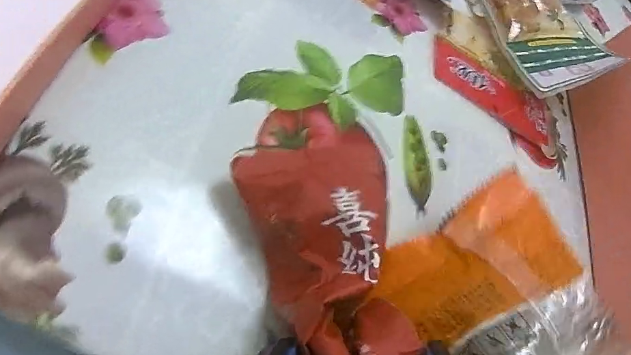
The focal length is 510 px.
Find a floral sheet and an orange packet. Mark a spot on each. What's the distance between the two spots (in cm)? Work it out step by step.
Floral sheet: at (108, 231), depth ≈ 16.3 cm
Orange packet: at (498, 256), depth ≈ 18.1 cm
Offset across the image ≈ 13.8 cm
Depth offset = 18.1 - 16.3 = 1.8 cm
Straight-line distance = sqrt(offset across the image^2 + depth offset^2) = sqrt(13.8^2 + 1.8^2) = 13.9 cm
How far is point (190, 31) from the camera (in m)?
0.21
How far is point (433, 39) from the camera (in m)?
0.32
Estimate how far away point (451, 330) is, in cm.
17.6
